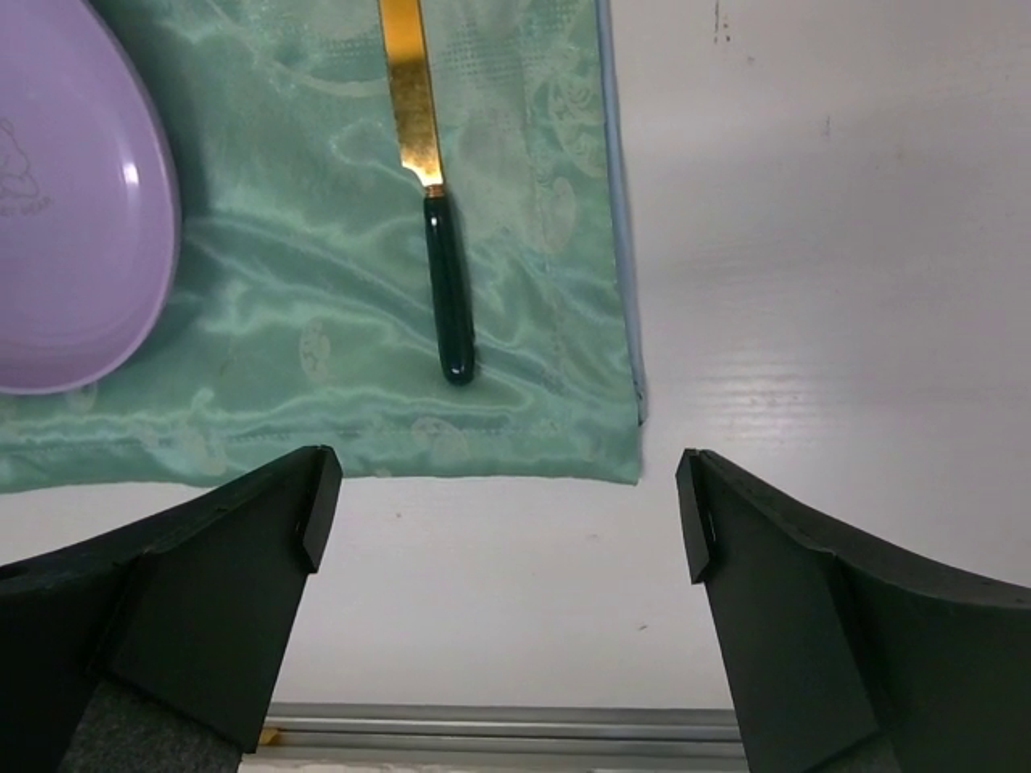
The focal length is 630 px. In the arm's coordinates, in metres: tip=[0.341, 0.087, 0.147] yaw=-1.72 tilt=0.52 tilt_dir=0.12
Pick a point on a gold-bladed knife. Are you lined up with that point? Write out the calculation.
Gold-bladed knife: at (403, 24)
Spot straight below the gripper: (563, 318)
Error right in the image ≈ -0.061 m
Error up in the image ≈ 0.111 m
Image right, in the arm's axes = (cos(yaw), sin(yaw)) = (cos(-1.72), sin(-1.72)) = (-0.149, -0.989)
Image up, in the arm's axes = (-sin(yaw), cos(yaw)) = (0.989, -0.149)
Move = error right · image right + error up · image up = -0.061 · (-0.149, -0.989) + 0.111 · (0.989, -0.149) = (0.119, 0.044) m
Goal = tip + move = (0.341, 0.087) + (0.119, 0.044) = (0.460, 0.131) m
Length of the move = √(0.119² + 0.044²) = 0.127 m
Lined up (within 0.02 m)? 0.127 ≥ 0.02, so no
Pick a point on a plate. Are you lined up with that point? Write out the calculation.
Plate: at (87, 176)
Spot straight below the gripper: (563, 318)
Error right in the image ≈ -0.204 m
Error up in the image ≈ 0.057 m
Image right, in the arm's axes = (cos(yaw), sin(yaw)) = (cos(-1.72), sin(-1.72)) = (-0.149, -0.989)
Image up, in the arm's axes = (-sin(yaw), cos(yaw)) = (0.989, -0.149)
Move = error right · image right + error up · image up = -0.204 · (-0.149, -0.989) + 0.057 · (0.989, -0.149) = (0.087, 0.193) m
Goal = tip + move = (0.341, 0.087) + (0.087, 0.193) = (0.428, 0.280) m
Length of the move = √(0.087² + 0.193²) = 0.212 m
Lined up (within 0.02 m)? 0.212 ≥ 0.02, so no
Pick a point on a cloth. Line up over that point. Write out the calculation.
Cloth: at (292, 342)
Spot straight below the gripper: (563, 318)
Error right in the image ≈ -0.122 m
Error up in the image ≈ -0.015 m
Image right, in the arm's axes = (cos(yaw), sin(yaw)) = (cos(-1.72), sin(-1.72)) = (-0.149, -0.989)
Image up, in the arm's axes = (-sin(yaw), cos(yaw)) = (0.989, -0.149)
Move = error right · image right + error up · image up = -0.122 · (-0.149, -0.989) + (-0.015) · (0.989, -0.149) = (0.003, 0.123) m
Goal = tip + move = (0.341, 0.087) + (0.003, 0.123) = (0.344, 0.210) m
Length of the move = √(0.003² + 0.123²) = 0.123 m
Lined up to begin with (within 0.02 m)? 0.123 ≥ 0.02, so no
